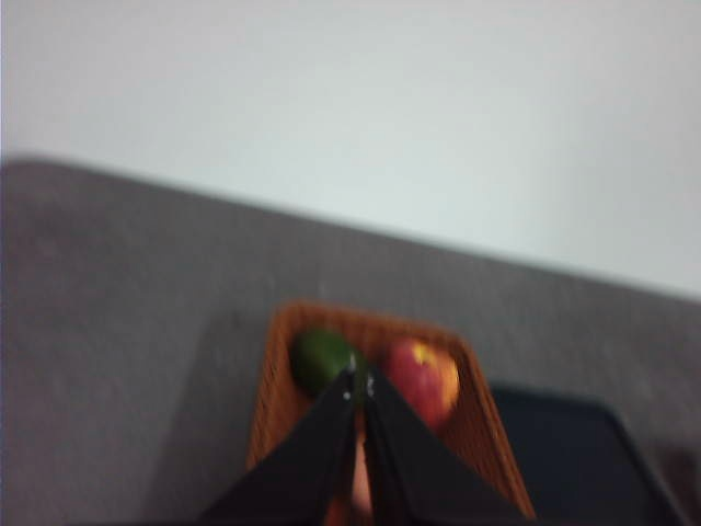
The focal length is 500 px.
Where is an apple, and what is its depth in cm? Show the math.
Location: (422, 372)
Opposite edges: (397, 340), (452, 407)
Size in pixels = sqrt((452 - 397)**2 + (407 - 340)**2) = 87 px
True size ~ 7.4 cm
Depth = focal length * true size / size in pixels = 500 * 7.4 / 87 = 42.5 cm
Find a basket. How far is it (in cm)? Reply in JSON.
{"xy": [473, 433], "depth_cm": 41.6}
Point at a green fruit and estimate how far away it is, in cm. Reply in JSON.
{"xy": [320, 355], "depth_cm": 42.3}
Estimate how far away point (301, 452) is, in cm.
8.6
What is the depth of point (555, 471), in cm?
46.7
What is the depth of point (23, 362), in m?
0.412
